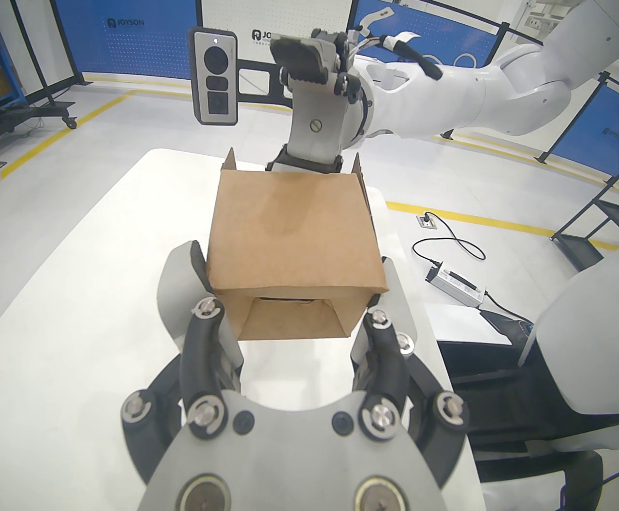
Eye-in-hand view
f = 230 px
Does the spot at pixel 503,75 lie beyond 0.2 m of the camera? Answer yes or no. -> yes
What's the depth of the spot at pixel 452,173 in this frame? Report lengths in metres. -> 2.13 m
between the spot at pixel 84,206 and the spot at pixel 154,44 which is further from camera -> the spot at pixel 154,44
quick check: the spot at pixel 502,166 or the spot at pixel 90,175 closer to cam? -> the spot at pixel 90,175
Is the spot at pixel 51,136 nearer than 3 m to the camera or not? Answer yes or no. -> yes
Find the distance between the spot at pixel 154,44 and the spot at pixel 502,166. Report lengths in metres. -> 3.94 m
